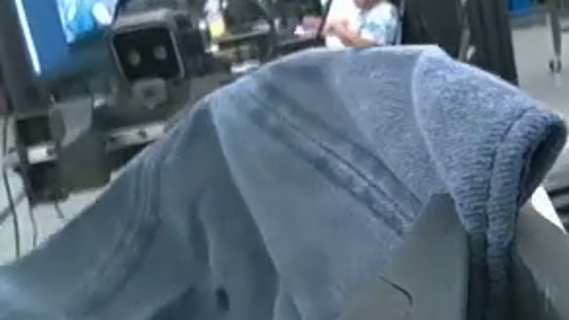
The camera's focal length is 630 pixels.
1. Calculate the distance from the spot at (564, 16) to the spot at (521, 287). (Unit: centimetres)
636.8
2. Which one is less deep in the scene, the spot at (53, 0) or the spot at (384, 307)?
spot at (384, 307)
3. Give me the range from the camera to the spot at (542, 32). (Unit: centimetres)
577.4
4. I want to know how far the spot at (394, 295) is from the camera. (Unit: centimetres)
7.1
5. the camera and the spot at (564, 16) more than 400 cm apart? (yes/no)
yes
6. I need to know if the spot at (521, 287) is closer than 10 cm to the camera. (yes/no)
yes
